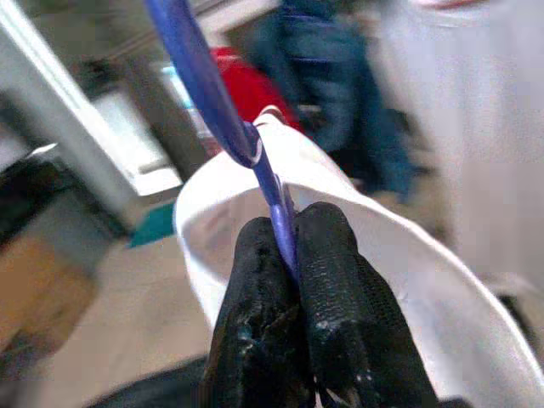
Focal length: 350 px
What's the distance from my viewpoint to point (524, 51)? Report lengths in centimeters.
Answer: Roughly 49.7 cm.
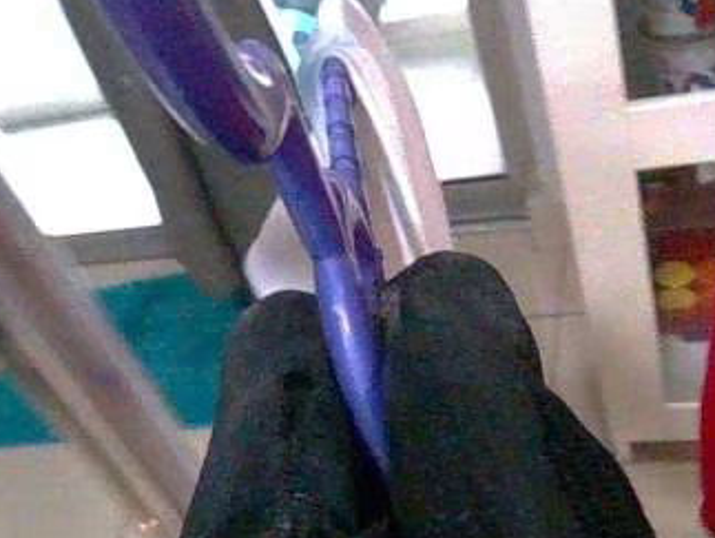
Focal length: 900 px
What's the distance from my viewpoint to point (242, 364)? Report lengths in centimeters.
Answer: Roughly 8.0 cm.
